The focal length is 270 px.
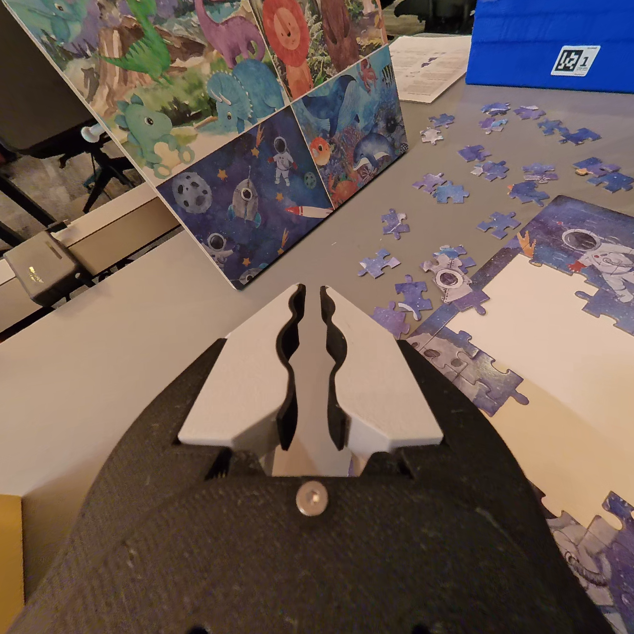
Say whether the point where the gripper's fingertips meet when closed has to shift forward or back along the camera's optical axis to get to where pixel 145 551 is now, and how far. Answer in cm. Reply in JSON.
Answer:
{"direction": "back", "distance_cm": 10.9}

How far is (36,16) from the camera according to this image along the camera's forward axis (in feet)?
0.509

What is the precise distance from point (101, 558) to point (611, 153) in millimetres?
495

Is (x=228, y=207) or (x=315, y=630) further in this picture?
(x=228, y=207)

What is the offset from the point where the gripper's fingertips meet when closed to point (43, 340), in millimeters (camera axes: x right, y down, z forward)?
(-294, 40, 134)

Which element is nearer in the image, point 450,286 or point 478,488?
point 478,488

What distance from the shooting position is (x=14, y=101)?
17.4 cm

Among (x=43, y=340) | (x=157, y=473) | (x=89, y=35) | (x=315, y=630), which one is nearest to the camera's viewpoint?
(x=315, y=630)

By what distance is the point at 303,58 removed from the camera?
25.0 centimetres

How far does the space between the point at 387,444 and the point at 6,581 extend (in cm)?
26.3

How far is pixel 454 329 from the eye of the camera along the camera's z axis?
0.713ft

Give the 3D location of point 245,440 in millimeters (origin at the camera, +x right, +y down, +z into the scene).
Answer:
(-17, 30, 64)

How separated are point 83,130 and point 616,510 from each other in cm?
43.3

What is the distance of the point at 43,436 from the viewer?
22.6 cm

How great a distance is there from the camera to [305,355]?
0.227m

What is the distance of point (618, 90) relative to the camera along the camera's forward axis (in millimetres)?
352

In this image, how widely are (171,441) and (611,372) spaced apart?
0.264 metres

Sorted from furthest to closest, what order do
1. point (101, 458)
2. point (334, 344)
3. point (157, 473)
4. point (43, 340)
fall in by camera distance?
point (43, 340), point (101, 458), point (334, 344), point (157, 473)

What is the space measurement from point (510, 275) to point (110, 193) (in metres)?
2.450

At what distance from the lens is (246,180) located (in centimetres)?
25.0

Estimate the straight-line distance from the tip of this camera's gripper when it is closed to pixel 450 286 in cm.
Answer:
14.8

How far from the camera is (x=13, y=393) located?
0.255 metres

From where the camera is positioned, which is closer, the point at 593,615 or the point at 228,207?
the point at 593,615

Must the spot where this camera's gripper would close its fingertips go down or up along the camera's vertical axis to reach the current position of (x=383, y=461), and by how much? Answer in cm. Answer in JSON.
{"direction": "down", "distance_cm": 4.7}

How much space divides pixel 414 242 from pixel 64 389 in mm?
368

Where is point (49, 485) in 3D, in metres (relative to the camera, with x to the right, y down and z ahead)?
(-0.205, 0.129, 0.204)

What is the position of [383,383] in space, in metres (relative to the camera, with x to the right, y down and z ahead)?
(0.020, 0.020, 0.079)
